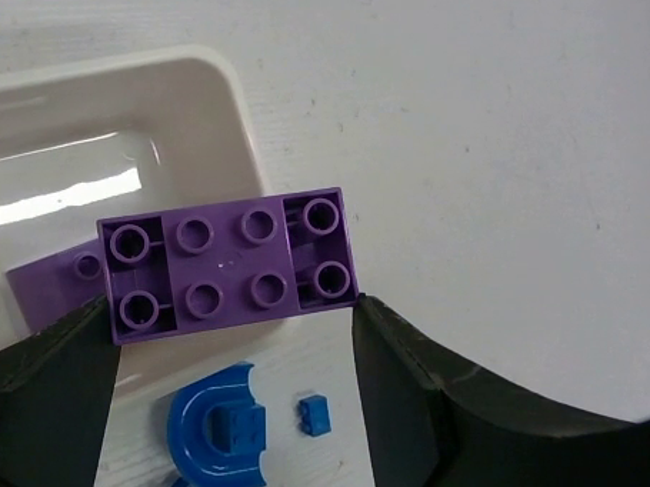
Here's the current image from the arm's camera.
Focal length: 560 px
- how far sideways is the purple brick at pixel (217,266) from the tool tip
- 0.7cm left
